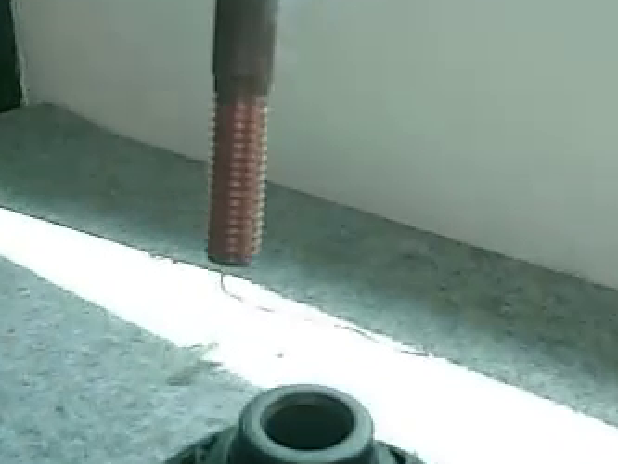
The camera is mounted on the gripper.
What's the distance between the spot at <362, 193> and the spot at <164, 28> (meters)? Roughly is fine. 0.20 metres
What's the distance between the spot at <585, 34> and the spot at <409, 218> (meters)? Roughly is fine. 0.16 metres
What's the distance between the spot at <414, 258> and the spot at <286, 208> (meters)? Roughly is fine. 0.11 metres
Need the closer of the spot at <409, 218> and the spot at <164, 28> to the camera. The spot at <409, 218>
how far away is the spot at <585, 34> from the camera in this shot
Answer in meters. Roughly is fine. 0.46 metres
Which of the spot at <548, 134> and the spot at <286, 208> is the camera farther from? The spot at <286, 208>
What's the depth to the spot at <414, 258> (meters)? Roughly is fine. 0.51 metres
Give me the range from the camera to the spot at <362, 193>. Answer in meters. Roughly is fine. 0.58 metres
